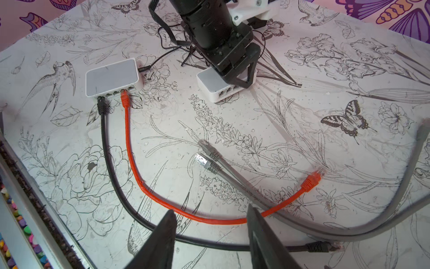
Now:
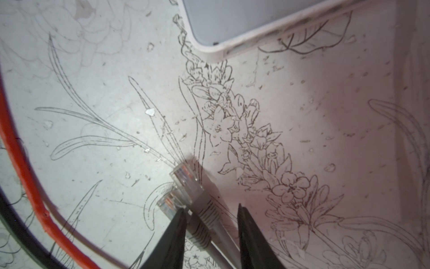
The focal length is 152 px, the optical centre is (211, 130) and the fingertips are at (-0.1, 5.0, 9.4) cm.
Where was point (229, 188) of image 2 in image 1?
[220, 147]
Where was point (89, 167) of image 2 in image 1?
[162, 156]
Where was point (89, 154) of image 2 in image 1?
[162, 150]
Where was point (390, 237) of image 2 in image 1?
[287, 149]
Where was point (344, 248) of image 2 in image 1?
[274, 159]
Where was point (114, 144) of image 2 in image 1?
[173, 143]
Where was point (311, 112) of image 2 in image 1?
[238, 116]
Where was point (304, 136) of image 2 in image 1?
[239, 123]
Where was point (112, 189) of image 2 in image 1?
[172, 163]
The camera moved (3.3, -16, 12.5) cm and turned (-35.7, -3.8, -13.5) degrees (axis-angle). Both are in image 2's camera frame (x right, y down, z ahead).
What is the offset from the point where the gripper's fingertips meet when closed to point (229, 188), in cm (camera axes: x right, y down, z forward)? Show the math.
Same point in image 1: (220, 147)
Lens distortion: small
With the camera's turn undone = (220, 147) rotated by (35.7, 3.8, 13.5) degrees = (240, 49)
Shift in y = 49 - 188 = -139 px
Pixels from centre = 49 - 130 = -81 px
Depth = (focal length * move down - pixels from centre * move ahead) / shift = (152 * (-16) - (-81) * 12.5) / (-139) = (-2432 - (-1012.5)) / (-139) = -1419.5 / (-139) = 10.2 cm
Right of the camera: about 1.3 cm
Down from the camera: about 3.6 cm
Offset = (right, down, depth) - fingertips = (1.3, 3.6, 10.2) - (-0.1, 5.0, 9.4) = (1.4, -1.4, 0.8) cm
Is that point where the fingertips would close? maybe
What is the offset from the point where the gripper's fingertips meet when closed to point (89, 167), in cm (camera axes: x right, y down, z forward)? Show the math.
Same point in image 1: (162, 156)
Lens distortion: small
With the camera's turn undone = (162, 156) rotated by (35.7, 3.8, 13.5) degrees = (175, 44)
Shift in y = 44 - 167 = -123 px
Pixels from centre = 44 - 130 = -86 px
Depth = (focal length * move down - pixels from centre * move ahead) / shift = (152 * (-16) - (-86) * 12.5) / (-123) = (-2432 - (-1075)) / (-123) = -1357 / (-123) = 11.0 cm
Right of the camera: about -8.8 cm
Down from the camera: about 2.5 cm
Offset = (right, down, depth) - fingertips = (-8.8, 2.5, 11.0) - (-0.1, 5.0, 9.4) = (-8.7, -2.5, 1.6) cm
Is that point where the fingertips would close? no
